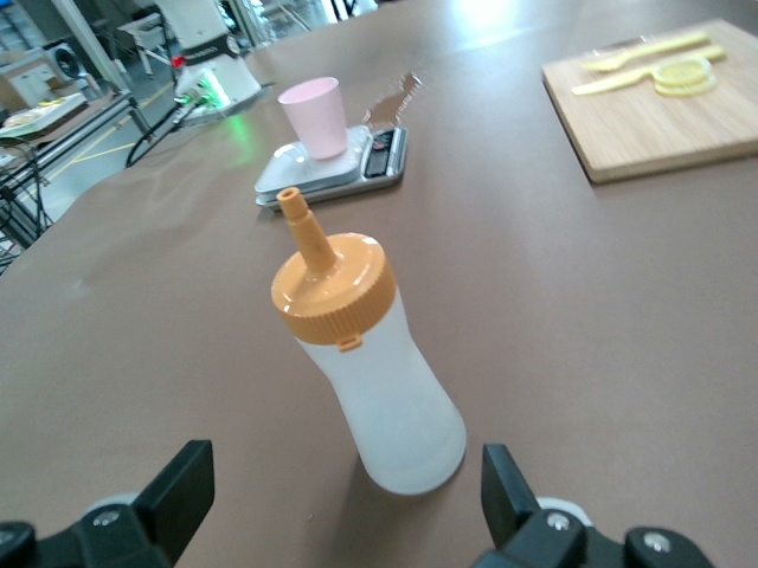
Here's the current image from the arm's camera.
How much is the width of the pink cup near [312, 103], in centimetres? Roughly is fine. 7cm wide.
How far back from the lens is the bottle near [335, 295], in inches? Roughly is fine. 7in or so.
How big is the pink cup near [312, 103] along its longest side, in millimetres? I'd say 101mm.
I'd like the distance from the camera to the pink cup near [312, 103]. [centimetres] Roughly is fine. Roughly 55cm from the viewpoint.
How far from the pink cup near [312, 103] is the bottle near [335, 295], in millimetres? Roughly 433mm in a straight line.
